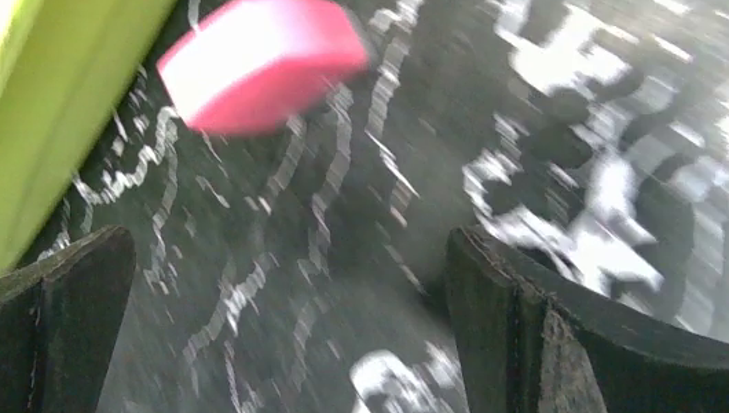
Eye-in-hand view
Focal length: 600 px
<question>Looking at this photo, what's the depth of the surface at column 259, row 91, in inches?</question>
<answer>5.6 inches</answer>
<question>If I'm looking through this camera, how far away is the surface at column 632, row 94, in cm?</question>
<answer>15.1 centimeters</answer>
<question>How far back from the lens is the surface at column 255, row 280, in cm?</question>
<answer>20.7 centimeters</answer>
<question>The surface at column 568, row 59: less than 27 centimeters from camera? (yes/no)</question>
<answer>Yes</answer>
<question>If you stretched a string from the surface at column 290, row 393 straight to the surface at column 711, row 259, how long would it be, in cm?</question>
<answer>13.4 centimeters</answer>
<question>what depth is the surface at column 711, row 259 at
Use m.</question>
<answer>0.151 meters</answer>
